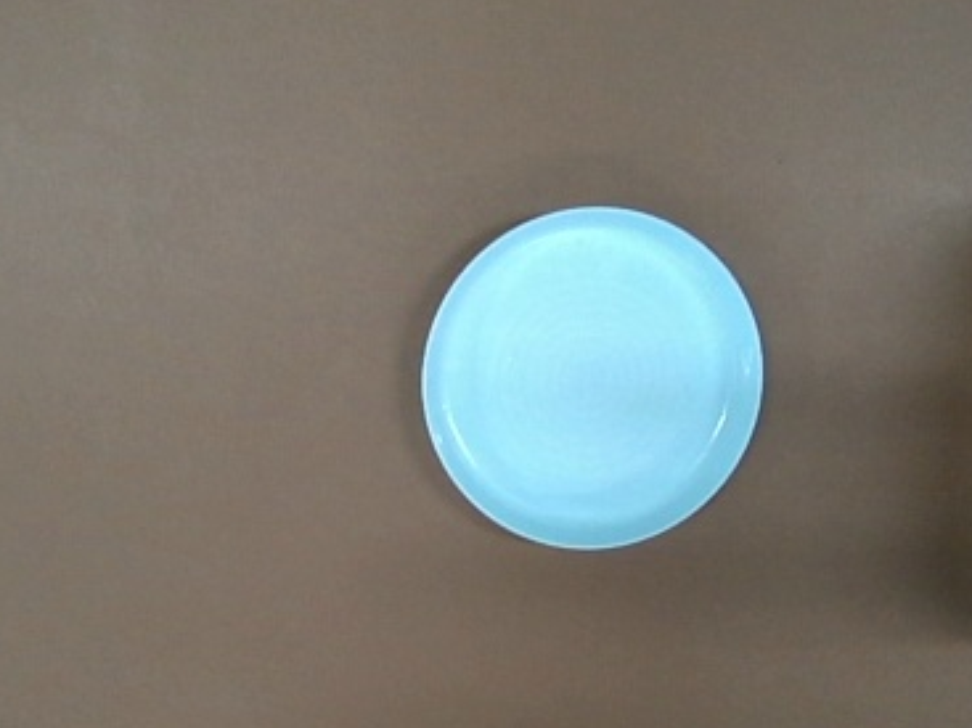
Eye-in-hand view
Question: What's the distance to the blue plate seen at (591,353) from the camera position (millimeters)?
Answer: 571 mm.

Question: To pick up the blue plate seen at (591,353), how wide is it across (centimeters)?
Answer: 18.7 cm.

